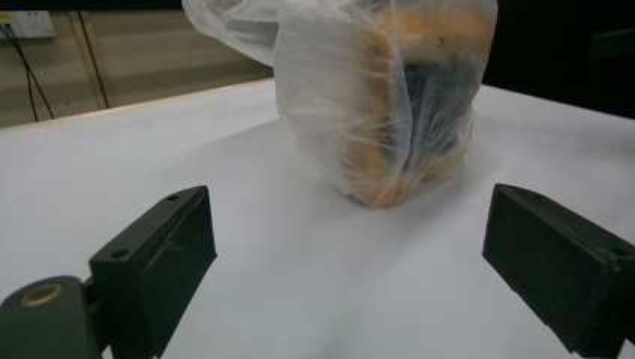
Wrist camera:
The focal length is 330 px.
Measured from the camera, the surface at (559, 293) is 71 mm away.
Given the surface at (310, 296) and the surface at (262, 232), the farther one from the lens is the surface at (262, 232).
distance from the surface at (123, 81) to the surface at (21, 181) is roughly 1399 mm
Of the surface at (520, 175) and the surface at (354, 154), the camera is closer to the surface at (354, 154).
